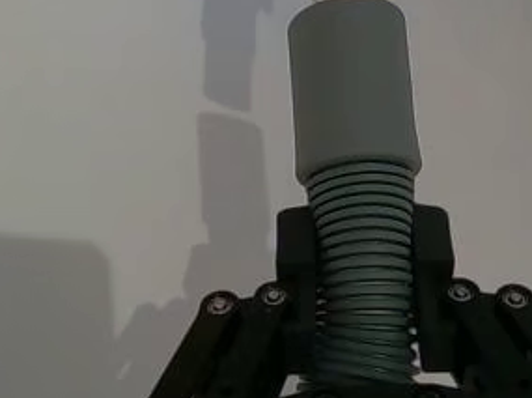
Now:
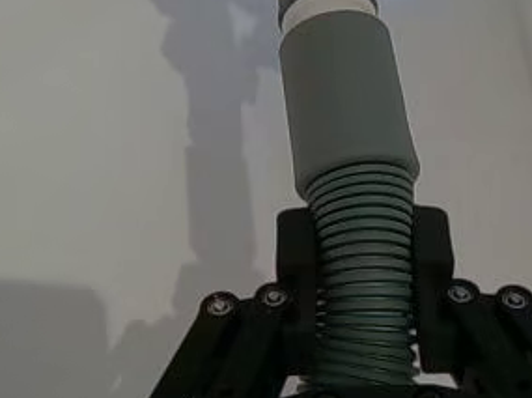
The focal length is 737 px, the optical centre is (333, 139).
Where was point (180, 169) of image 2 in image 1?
[199, 69]
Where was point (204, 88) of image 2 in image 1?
out of view
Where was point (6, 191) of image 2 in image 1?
[31, 72]
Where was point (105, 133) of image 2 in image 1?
[126, 27]
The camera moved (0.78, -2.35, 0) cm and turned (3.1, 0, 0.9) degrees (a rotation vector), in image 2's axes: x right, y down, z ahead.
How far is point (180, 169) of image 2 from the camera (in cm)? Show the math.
In image 1: (199, 69)
Lens distortion: small
Without the rotation = (199, 69) rotated by (-3.1, 0, -0.9) degrees = (199, 111)
Shift in y = 111 - 169 = -58 px
Pixels from centre = 111 - 139 = -28 px
Depth = (focal length * move down - pixels from centre * move ahead) / shift = (737 * (-2.35) - (-28) * 0) / (-58) = (-1731.95 - 0) / (-58) = -1731.95 / (-58) = 29.9 cm
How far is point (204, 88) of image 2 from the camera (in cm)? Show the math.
In image 1: out of view, so can't triangulate
Estimated depth ≈ 33.6 cm
